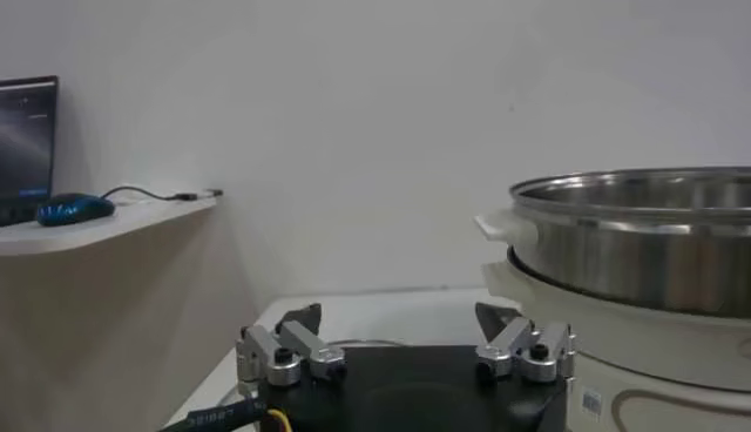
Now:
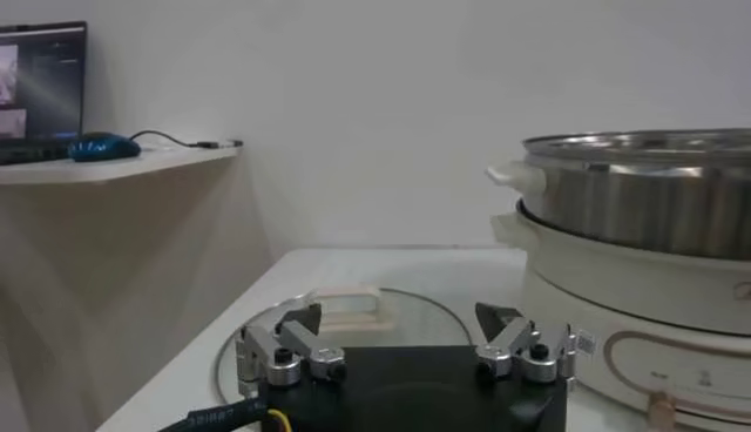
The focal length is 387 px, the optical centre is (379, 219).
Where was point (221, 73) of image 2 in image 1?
[198, 123]
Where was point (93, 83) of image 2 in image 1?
[64, 138]
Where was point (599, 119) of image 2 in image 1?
[575, 155]
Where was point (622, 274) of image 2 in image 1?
[621, 330]
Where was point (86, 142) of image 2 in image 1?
[55, 205]
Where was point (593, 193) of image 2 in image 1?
[584, 248]
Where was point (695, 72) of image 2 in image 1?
[660, 108]
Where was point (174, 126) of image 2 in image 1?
[150, 177]
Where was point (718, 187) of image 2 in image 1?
[708, 244]
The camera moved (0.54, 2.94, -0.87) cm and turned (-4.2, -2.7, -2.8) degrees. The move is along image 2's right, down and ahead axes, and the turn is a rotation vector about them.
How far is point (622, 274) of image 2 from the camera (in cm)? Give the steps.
Same point in image 1: (621, 330)
Lens distortion: small
Corrected for the turn = (621, 330) rotated by (4.2, 2.7, 2.8) degrees = (637, 315)
Parallax in y = 315 - 274 = 41 px
Pixels from centre = 315 - 219 = 96 px
Depth = (focal length * move down - pixels from centre * move ahead) / parallax = (387 * 2.94 - 96 * (-0.87)) / 41 = (1137.78 - (-83.52)) / 41 = 1221.3 / 41 = 29.8 cm
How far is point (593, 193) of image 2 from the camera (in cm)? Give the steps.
Same point in image 1: (584, 248)
Lens distortion: small
Corrected for the turn = (584, 248) rotated by (4.2, 2.7, 2.8) degrees = (606, 231)
Parallax in y = 231 - 193 = 38 px
Pixels from centre = 231 - 219 = 12 px
Depth = (focal length * move down - pixels from centre * move ahead) / parallax = (387 * 2.94 - 12 * (-0.87)) / 38 = (1137.78 - (-10.44)) / 38 = 1148.22 / 38 = 30.2 cm
